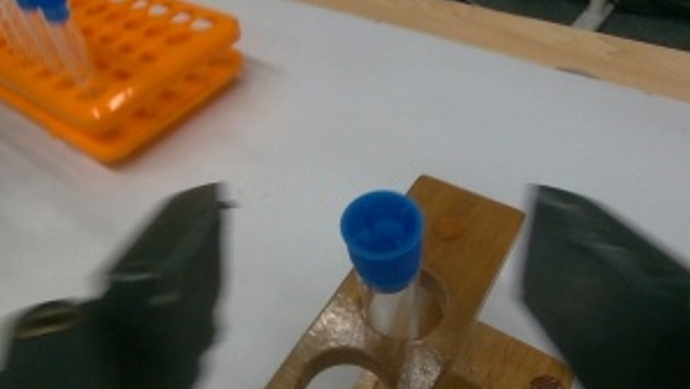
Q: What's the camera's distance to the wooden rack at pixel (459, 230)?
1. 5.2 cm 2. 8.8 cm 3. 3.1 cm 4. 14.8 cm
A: 4. 14.8 cm
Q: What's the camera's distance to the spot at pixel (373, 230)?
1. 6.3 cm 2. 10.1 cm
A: 2. 10.1 cm
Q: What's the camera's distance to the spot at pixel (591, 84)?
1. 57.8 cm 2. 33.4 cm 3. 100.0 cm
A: 2. 33.4 cm
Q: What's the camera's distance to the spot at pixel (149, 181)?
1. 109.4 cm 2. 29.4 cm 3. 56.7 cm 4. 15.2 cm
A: 2. 29.4 cm
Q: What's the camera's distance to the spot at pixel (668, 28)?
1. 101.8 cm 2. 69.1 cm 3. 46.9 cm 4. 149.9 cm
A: 4. 149.9 cm
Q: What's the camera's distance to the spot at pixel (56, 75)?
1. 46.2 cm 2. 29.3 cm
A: 2. 29.3 cm
